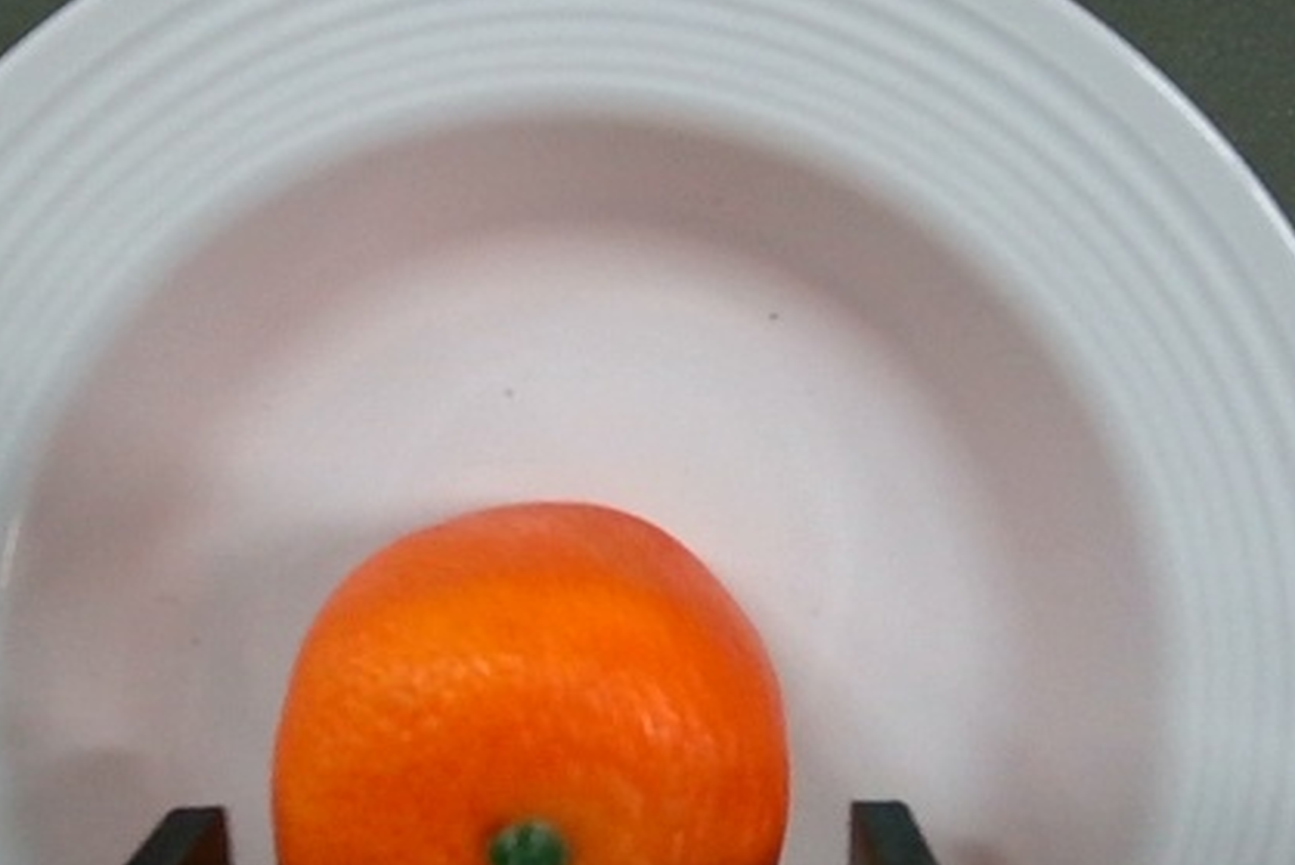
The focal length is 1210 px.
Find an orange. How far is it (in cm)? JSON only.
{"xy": [531, 773], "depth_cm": 12.8}
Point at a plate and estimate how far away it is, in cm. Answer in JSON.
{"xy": [549, 57], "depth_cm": 15.3}
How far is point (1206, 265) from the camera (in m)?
0.15
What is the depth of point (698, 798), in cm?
13.3
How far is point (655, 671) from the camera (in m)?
0.13
